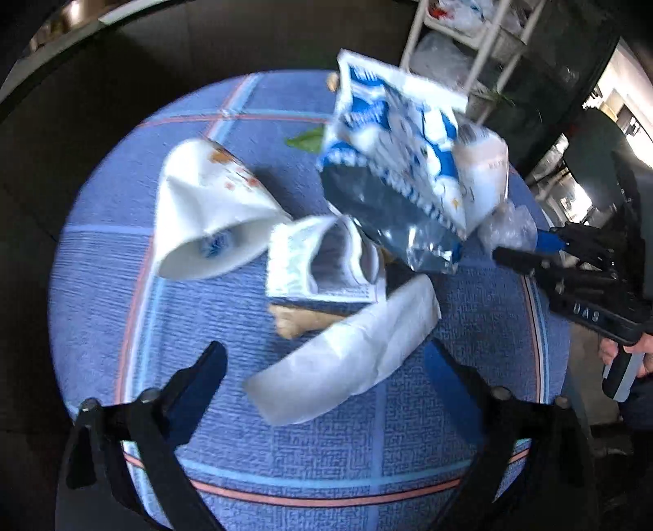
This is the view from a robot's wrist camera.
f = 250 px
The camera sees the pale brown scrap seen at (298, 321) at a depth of 14.8 cm.
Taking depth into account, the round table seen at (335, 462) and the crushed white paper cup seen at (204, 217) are 17.4 cm apart.
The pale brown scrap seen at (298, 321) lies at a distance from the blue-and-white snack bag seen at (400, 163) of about 10.9 cm.
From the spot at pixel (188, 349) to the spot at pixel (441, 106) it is 24.4 cm.
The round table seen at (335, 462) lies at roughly 12.6 cm from the camera.
